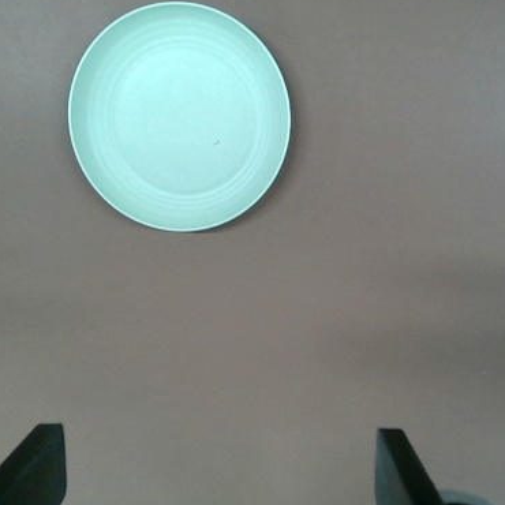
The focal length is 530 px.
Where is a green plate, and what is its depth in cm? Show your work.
Position in the image: (179, 103)
Edge pixels: (179, 3), (179, 229)
Apparent size = 229 - 3 = 226 px
True size ~ 22.8 cm
Depth = focal length * true size / apparent size = 530 * 22.8 / 226 = 53.5 cm
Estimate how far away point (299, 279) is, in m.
0.59
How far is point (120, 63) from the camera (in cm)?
54.0
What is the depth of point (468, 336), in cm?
59.5
